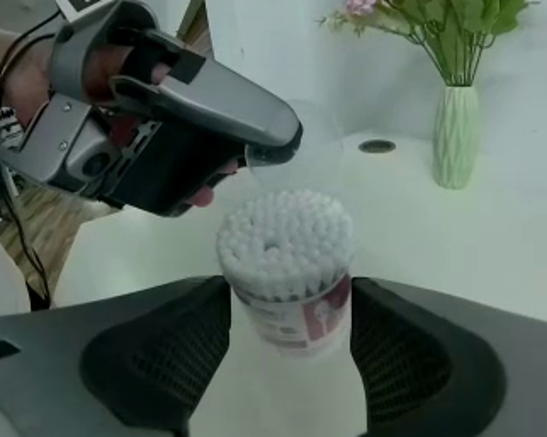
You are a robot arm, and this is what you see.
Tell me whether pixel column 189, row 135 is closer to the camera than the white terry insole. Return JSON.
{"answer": null}
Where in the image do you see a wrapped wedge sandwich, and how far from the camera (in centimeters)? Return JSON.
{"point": null, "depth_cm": null}
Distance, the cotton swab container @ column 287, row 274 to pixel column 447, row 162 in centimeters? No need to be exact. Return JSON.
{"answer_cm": 27}
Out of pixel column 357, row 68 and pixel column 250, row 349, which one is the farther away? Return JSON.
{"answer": "pixel column 357, row 68"}
